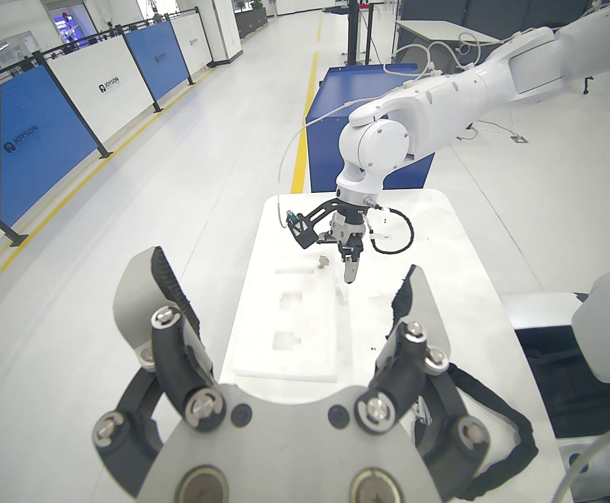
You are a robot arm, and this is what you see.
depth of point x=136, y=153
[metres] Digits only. 2.73
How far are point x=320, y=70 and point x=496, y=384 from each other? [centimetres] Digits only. 480
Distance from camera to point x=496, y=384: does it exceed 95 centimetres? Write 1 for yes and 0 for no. 0
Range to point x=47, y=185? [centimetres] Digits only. 220
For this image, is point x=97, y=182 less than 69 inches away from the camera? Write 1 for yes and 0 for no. 0
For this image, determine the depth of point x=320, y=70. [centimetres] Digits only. 377
